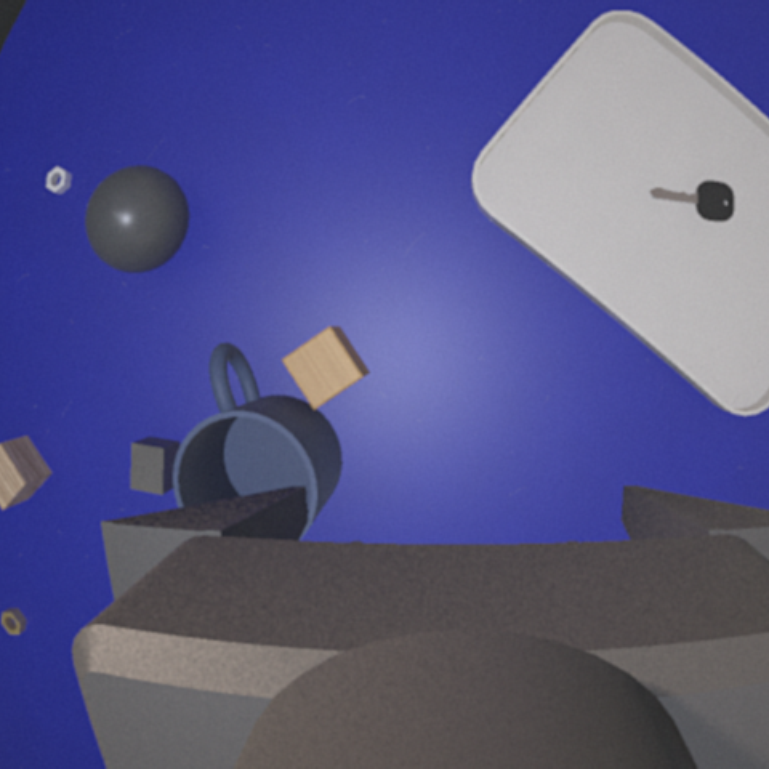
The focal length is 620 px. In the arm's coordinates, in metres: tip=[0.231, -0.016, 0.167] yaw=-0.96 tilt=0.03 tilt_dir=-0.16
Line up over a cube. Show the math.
Cube: at (326, 366)
Going straight down, the gripper lands at: (456, 403)
Offset right in the picture ≈ -0.074 m
Offset up in the picture ≈ 0.025 m
Picture right, in the arm's axes = (cos(yaw), sin(yaw)) = (cos(-0.96), sin(-0.96)) = (0.574, -0.819)
Picture up, in the arm's axes = (-sin(yaw), cos(yaw)) = (0.819, 0.574)
Move = offset right × picture right + offset up × picture up = -0.074 × (0.574, -0.819) + 0.025 × (0.819, 0.574) = (-0.022, 0.075) m
New position = tip + move = (0.231, -0.016) + (-0.022, 0.075) = (0.209, 0.059) m
Distance to move = √((-0.022)² + 0.075²) = 0.078 m
Already lined up (within 0.02 m)? 0.078 ≥ 0.02, so no
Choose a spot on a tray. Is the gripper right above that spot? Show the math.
Tray: at (662, 253)
Going straight down, the gripper lands at: (456, 403)
Offset right in the picture ≈ 0.129 m
Offset up in the picture ≈ 0.094 m
Picture right, in the arm's axes = (cos(yaw), sin(yaw)) = (cos(-0.96), sin(-0.96)) = (0.574, -0.819)
Picture up, in the arm's axes = (-sin(yaw), cos(yaw)) = (0.819, 0.574)
Move = offset right × picture right + offset up × picture up = 0.129 × (0.574, -0.819) + 0.094 × (0.819, 0.574) = (0.151, -0.052) m
New position = tip + move = (0.231, -0.016) + (0.151, -0.052) = (0.382, -0.068) m
Distance to move = √(0.151² + (-0.052)²) = 0.160 m
Lined up (within 0.02 m)? 0.160 ≥ 0.02, so no
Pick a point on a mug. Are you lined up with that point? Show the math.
Mug: at (257, 446)
Going straight down, the gripper lands at: (456, 403)
Offset right in the picture ≈ -0.126 m
Offset up in the picture ≈ -0.027 m
Picture right, in the arm's axes = (cos(yaw), sin(yaw)) = (cos(-0.96), sin(-0.96)) = (0.574, -0.819)
Picture up, in the arm's axes = (-sin(yaw), cos(yaw)) = (0.819, 0.574)
Move = offset right × picture right + offset up × picture up = -0.126 × (0.574, -0.819) + (-0.027) × (0.819, 0.574) = (-0.094, 0.088) m
New position = tip + move = (0.231, -0.016) + (-0.094, 0.088) = (0.137, 0.072) m
Distance to move = √((-0.094)² + 0.088²) = 0.129 m
Lined up (within 0.02 m)? 0.129 ≥ 0.02, so no
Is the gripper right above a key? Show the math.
Key: at (704, 199)
Going straight down, the gripper lands at: (456, 403)
Offset right in the picture ≈ 0.159 m
Offset up in the picture ≈ 0.131 m
Picture right, in the arm's axes = (cos(yaw), sin(yaw)) = (cos(-0.96), sin(-0.96)) = (0.574, -0.819)
Picture up, in the arm's axes = (-sin(yaw), cos(yaw)) = (0.819, 0.574)
Move = offset right × picture right + offset up × picture up = 0.159 × (0.574, -0.819) + 0.131 × (0.819, 0.574) = (0.199, -0.055) m
New position = tip + move = (0.231, -0.016) + (0.199, -0.055) = (0.430, -0.071) m
Distance to move = √(0.199² + (-0.055)²) = 0.206 m
Lined up (within 0.02 m)? 0.206 ≥ 0.02, so no
